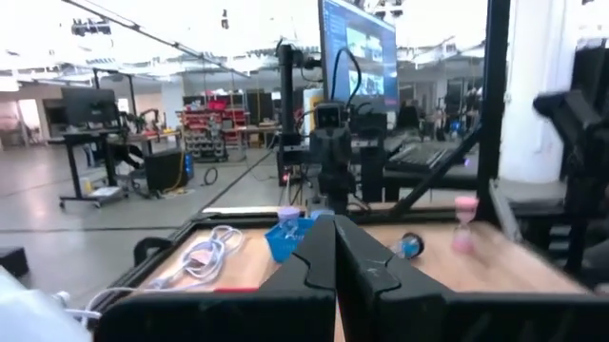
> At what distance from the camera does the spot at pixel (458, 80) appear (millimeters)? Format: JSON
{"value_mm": 4646}
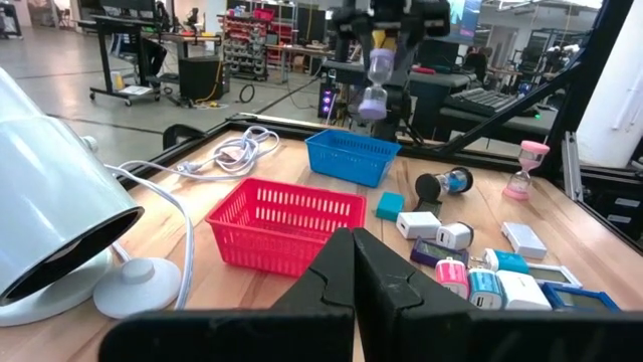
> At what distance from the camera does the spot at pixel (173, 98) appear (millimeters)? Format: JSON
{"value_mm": 3932}
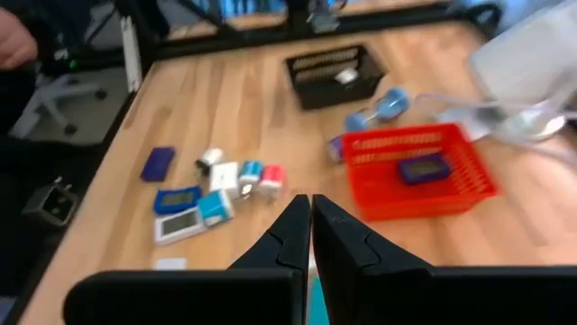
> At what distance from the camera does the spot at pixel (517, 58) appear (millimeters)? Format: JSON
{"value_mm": 352}
